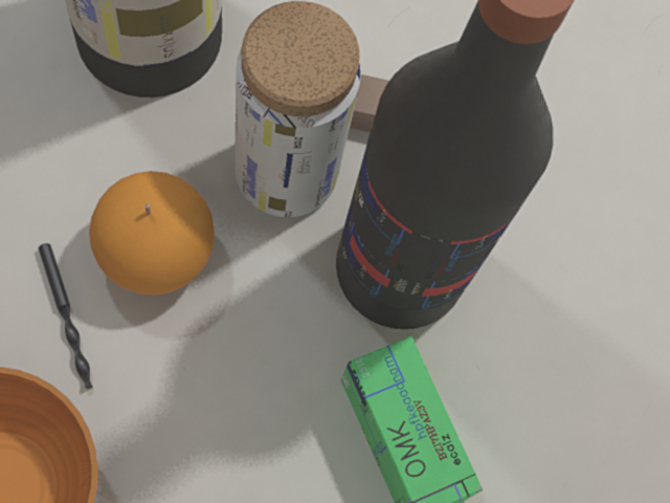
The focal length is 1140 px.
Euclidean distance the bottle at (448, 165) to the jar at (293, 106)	0.10 m.
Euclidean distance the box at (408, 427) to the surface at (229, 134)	0.21 m.
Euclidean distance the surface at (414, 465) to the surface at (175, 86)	0.26 m.
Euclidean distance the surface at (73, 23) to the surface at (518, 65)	0.32 m.
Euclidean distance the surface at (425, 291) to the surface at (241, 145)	0.12 m.
